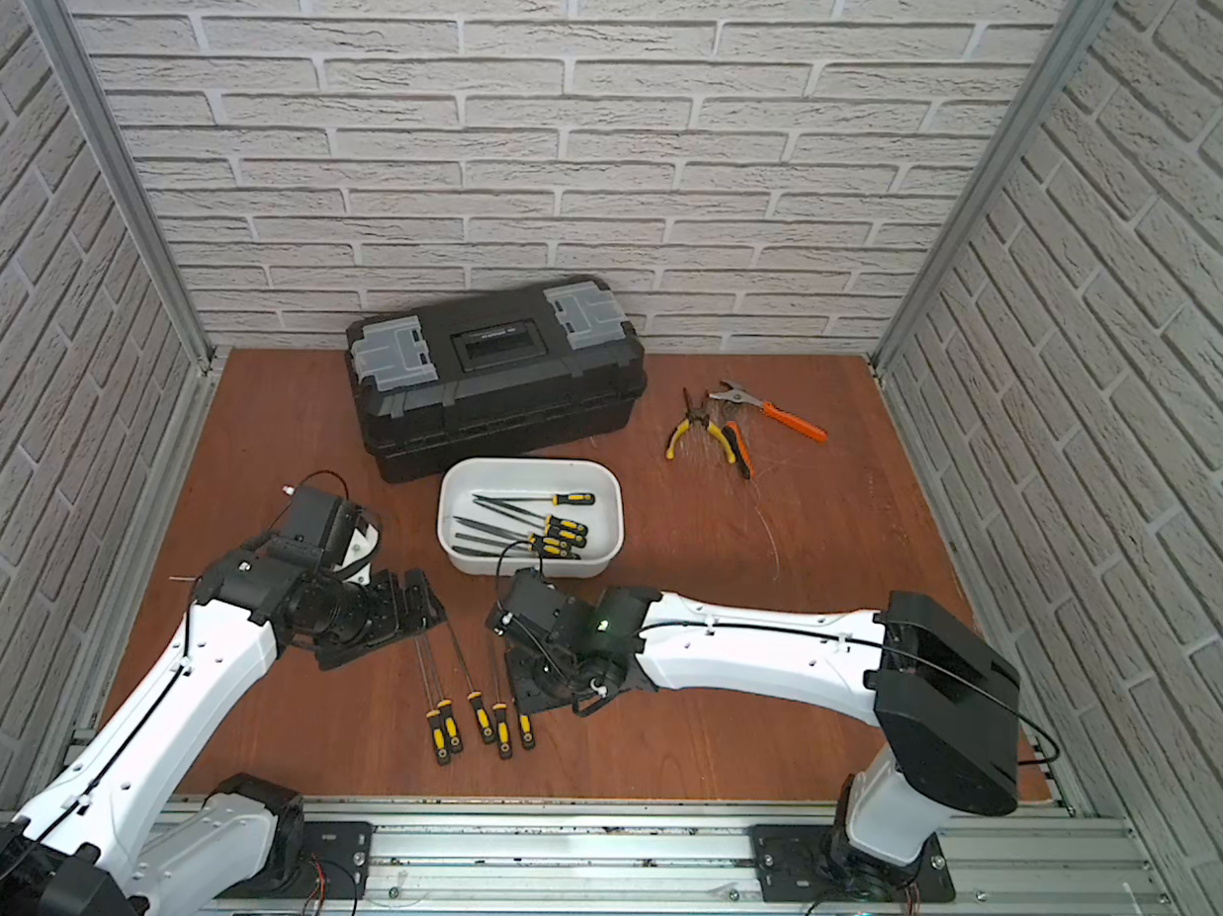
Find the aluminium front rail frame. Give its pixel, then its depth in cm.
(480, 874), 75.0 cm
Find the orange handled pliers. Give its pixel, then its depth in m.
(731, 395), 1.168 m
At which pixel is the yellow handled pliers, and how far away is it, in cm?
(699, 414), 114.7 cm
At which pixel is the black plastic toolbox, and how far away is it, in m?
(502, 374), 0.970 m
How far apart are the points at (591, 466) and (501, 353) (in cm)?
20.3
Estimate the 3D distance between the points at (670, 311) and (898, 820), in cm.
80.9
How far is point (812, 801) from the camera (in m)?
0.80
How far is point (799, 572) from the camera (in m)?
0.98
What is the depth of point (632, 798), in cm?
80.7
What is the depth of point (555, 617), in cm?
64.4
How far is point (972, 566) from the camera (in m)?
1.04
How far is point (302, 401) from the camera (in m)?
1.17
